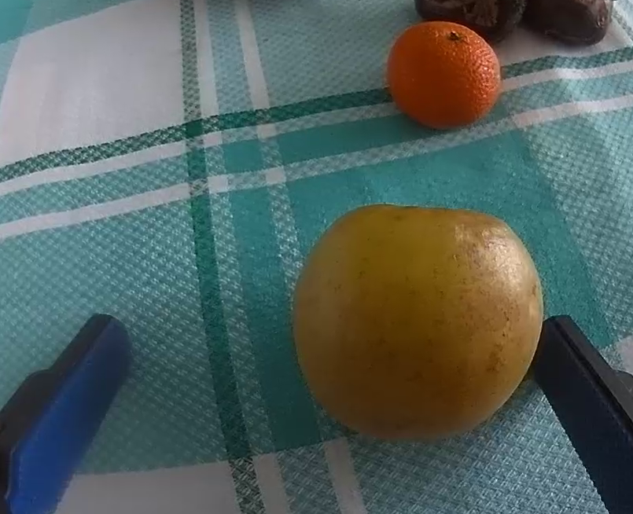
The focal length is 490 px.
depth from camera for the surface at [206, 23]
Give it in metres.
0.165
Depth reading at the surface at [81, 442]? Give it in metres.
0.088
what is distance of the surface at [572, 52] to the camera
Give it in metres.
0.152
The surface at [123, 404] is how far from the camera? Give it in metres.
0.109
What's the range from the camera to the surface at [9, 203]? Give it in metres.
0.133
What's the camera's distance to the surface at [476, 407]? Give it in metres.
0.080
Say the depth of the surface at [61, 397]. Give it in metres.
0.082
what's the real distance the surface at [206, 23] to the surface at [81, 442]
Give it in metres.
0.149
